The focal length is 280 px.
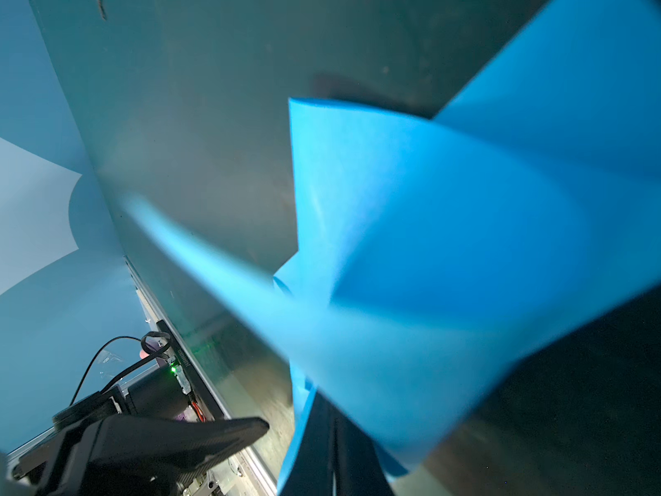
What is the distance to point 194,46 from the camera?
90 millimetres

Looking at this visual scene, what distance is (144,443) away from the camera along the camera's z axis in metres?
0.143

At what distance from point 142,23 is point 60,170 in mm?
502

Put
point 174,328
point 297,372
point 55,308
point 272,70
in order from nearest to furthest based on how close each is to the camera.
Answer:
point 272,70 < point 297,372 < point 174,328 < point 55,308

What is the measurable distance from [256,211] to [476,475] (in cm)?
9.6

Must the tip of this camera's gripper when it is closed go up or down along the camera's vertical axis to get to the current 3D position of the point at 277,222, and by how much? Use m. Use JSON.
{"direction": "up", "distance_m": 0.053}

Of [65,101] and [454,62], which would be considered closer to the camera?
[454,62]

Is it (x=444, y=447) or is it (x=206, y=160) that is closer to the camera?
(x=444, y=447)

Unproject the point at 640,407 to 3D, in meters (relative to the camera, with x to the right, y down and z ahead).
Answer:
(0.046, 0.022, 0.043)

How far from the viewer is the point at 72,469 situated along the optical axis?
0.425 feet

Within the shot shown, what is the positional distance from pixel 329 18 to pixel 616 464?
3.55 inches

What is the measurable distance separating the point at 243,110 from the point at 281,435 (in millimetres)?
183

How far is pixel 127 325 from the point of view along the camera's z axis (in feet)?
2.038

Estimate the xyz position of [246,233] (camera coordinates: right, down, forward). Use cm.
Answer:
(-3.4, -0.6, 11.4)

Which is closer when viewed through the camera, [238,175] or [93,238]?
[238,175]

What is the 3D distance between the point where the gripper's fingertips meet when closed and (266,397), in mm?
103

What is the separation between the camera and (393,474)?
0.297 ft

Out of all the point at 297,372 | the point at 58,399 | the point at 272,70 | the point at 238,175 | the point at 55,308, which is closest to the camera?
the point at 272,70

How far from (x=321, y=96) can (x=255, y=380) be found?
0.175m

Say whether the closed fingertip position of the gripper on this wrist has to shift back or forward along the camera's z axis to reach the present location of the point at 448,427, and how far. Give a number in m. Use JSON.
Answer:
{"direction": "back", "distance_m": 0.026}

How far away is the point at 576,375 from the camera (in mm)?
47

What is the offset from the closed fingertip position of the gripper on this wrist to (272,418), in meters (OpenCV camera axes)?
(-0.036, 0.060, 0.092)

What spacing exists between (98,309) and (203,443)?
583mm

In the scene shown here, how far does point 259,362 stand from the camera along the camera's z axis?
168 millimetres

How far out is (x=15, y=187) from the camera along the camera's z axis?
42.5 centimetres

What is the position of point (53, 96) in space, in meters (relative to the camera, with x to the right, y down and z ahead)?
(-0.431, -0.219, 0.414)

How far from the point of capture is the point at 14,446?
22.00 inches
